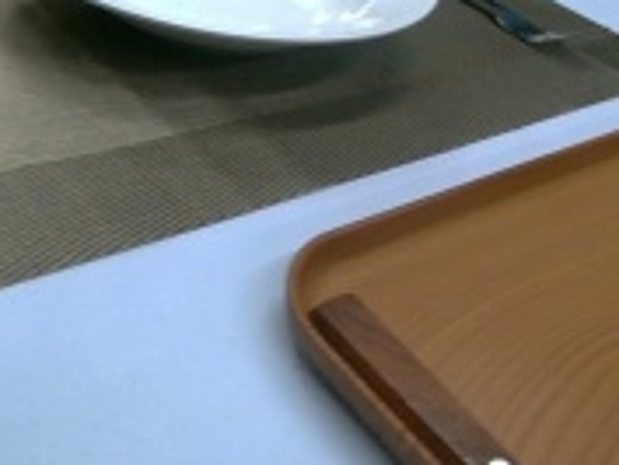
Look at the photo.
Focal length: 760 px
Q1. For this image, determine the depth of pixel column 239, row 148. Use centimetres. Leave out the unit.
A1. 28.8

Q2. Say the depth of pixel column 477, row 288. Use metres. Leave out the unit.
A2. 0.250

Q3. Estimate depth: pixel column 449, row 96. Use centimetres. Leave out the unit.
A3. 36.1

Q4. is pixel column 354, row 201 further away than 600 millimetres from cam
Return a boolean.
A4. false

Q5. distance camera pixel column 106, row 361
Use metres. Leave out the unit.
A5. 0.196

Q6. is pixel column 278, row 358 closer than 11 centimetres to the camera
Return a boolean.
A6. false

